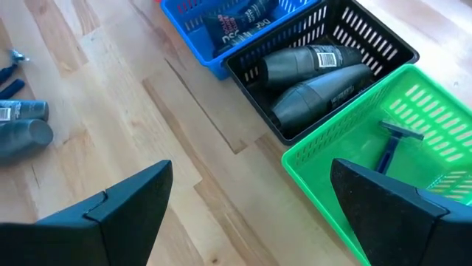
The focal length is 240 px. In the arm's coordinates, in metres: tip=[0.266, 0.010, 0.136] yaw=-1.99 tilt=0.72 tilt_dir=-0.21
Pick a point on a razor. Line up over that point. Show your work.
Razor: pixel (395, 144)
Going straight down, the gripper lands at: (271, 199)
Offset right in the picture ≈ 0.127 m
Offset up in the picture ≈ 0.051 m
Picture right, in the arm's axes = (cos(yaw), sin(yaw)) = (cos(-1.99), sin(-1.99)) = (-0.407, -0.913)
Picture up, in the arm's axes = (-sin(yaw), cos(yaw)) = (0.913, -0.407)
Move = offset right · picture right + offset up · picture up = 0.127 · (-0.407, -0.913) + 0.051 · (0.913, -0.407) = (-0.005, -0.137) m
New position = tip + move = (0.266, 0.010) + (-0.005, -0.137) = (0.261, -0.127) m
Distance to move = √((-0.005)² + (-0.137)²) = 0.137 m
Lined up before the move (within 0.02 m)? 0.137 ≥ 0.02, so no
